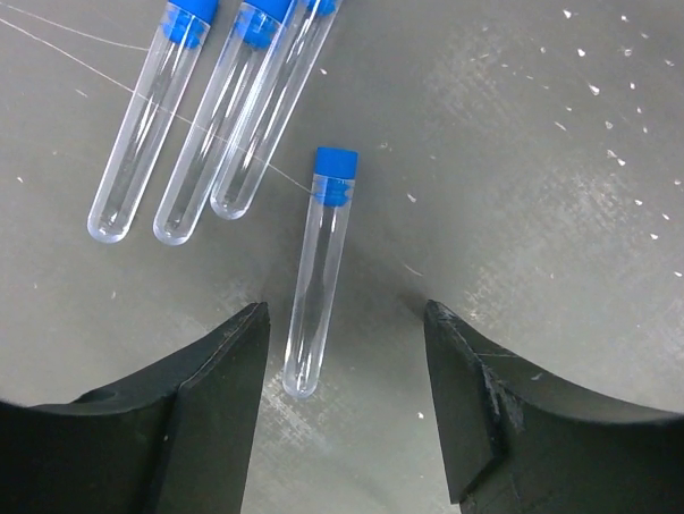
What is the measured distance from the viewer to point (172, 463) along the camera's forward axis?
0.230 feet

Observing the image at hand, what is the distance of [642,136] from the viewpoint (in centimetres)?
13.6

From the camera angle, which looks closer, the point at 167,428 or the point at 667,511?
the point at 667,511

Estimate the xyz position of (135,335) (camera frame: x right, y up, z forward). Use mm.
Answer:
(-75, -28, 159)

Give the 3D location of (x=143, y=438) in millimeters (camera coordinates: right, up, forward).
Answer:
(-27, -25, 60)

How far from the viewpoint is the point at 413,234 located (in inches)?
5.77

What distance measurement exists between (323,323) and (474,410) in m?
0.075

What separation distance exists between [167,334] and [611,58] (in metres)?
0.171

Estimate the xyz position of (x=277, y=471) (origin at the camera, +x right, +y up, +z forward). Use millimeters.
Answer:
(-25, -82, 169)

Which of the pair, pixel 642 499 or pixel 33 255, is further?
pixel 33 255

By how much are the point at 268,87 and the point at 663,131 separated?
123 mm

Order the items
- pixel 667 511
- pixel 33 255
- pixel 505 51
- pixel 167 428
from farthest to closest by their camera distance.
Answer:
1. pixel 33 255
2. pixel 505 51
3. pixel 167 428
4. pixel 667 511

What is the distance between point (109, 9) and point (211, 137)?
0.049 meters

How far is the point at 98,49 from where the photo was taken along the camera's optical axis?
0.139 meters

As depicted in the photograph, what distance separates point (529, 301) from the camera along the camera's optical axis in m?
0.150

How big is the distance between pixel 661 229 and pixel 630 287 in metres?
0.021

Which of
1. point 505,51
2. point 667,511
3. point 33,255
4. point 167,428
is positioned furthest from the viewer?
point 33,255

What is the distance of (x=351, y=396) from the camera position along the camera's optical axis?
0.160 m

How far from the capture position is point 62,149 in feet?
0.479

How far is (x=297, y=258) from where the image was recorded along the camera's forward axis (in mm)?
150

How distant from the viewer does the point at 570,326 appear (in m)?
0.151

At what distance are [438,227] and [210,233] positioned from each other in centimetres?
7.6

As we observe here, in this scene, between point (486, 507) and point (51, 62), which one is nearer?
point (486, 507)
